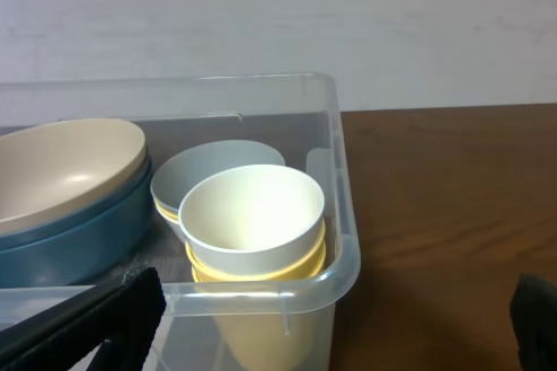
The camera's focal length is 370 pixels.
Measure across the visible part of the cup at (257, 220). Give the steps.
Physical size ≈ 7.3 cm
Endpoints: (179, 220), (321, 220)
Size in pixels = 321 - 179 = 142 px
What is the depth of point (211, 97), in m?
0.376
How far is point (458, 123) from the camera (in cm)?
57.2
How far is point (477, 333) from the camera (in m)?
0.270
